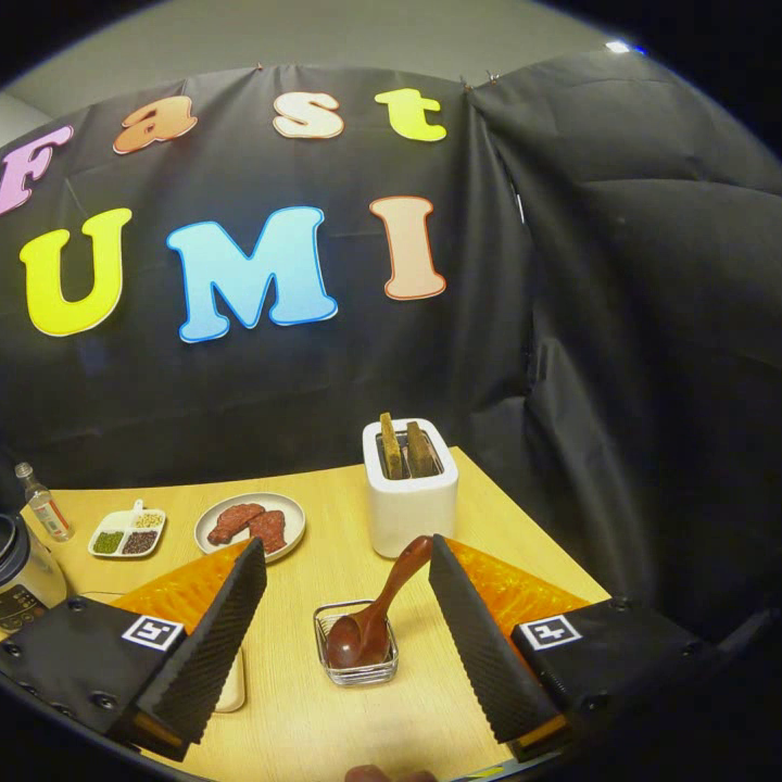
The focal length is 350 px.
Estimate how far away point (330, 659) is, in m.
0.249
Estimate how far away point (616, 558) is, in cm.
61.5
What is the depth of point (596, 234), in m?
0.592
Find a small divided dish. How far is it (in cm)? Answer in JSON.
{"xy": [128, 531], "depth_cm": 53.0}
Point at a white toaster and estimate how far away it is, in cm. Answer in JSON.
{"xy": [412, 494], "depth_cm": 42.7}
